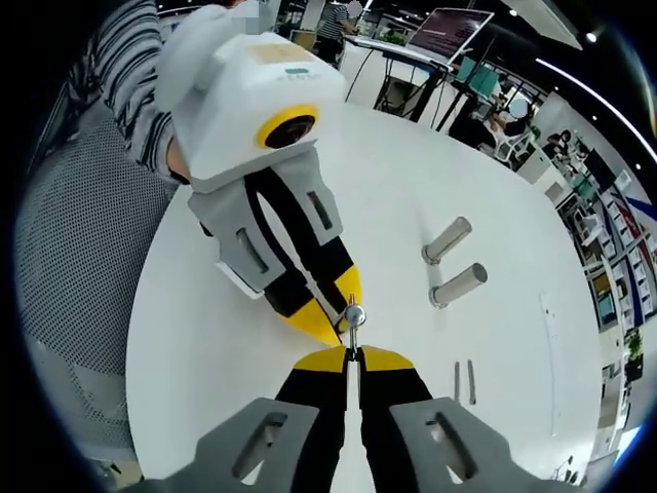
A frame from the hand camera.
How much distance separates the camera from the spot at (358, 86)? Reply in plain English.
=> The spot at (358, 86) appears at a camera distance of 146.7 centimetres.
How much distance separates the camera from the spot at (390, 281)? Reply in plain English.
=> The spot at (390, 281) appears at a camera distance of 20.7 centimetres.
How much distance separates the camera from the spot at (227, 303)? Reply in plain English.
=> The spot at (227, 303) appears at a camera distance of 15.8 centimetres.
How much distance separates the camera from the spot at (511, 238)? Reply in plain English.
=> The spot at (511, 238) appears at a camera distance of 31.6 centimetres.
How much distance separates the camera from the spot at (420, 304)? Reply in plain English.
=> The spot at (420, 304) appears at a camera distance of 20.2 centimetres.
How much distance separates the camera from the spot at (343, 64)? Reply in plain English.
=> The spot at (343, 64) appears at a camera distance of 131.6 centimetres.
